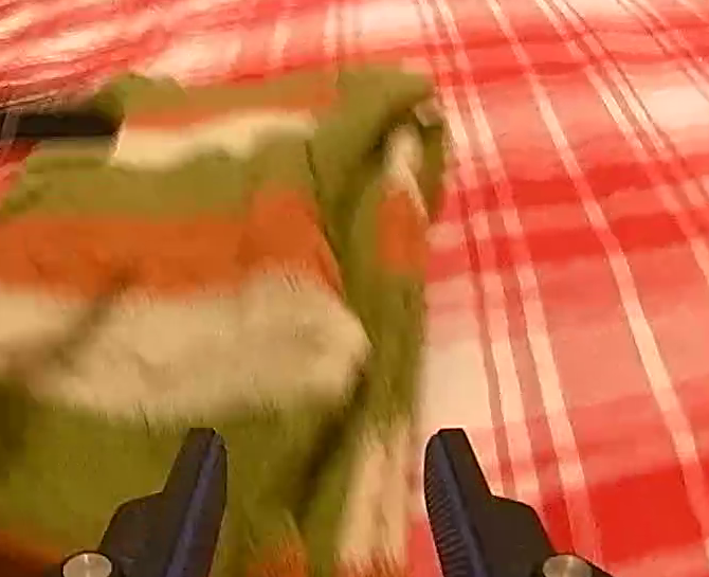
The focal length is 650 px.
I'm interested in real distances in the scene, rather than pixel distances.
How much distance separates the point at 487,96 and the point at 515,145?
0.174ft

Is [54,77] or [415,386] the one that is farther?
[54,77]

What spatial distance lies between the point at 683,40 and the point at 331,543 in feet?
1.301

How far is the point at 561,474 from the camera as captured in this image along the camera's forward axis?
7.29 inches

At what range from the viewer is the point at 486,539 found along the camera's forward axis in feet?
0.302

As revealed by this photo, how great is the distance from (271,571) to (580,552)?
8.6cm

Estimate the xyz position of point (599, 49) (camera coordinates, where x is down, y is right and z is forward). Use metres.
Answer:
(-0.154, 0.160, 0.381)

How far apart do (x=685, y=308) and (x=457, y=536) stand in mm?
169

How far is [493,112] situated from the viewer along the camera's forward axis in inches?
13.38

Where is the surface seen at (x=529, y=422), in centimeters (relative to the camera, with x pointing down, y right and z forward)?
(4.3, 5.6, 20.1)

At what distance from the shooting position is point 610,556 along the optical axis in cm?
16.3

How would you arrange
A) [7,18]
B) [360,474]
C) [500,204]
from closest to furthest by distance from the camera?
[360,474], [500,204], [7,18]

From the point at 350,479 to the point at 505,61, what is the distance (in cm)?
29.9

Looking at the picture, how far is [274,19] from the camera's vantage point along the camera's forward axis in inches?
19.52

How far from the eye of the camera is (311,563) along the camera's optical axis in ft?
0.507

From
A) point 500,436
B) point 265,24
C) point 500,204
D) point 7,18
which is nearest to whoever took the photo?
point 500,436

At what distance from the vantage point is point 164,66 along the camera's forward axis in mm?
466

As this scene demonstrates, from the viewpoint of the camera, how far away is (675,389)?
0.654ft

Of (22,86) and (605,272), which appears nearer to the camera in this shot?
(605,272)

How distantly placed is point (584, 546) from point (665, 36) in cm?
36.3

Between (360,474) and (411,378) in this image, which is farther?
(411,378)

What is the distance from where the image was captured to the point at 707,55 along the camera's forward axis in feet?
1.192

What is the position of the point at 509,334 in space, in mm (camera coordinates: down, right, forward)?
(16, 56, 229)
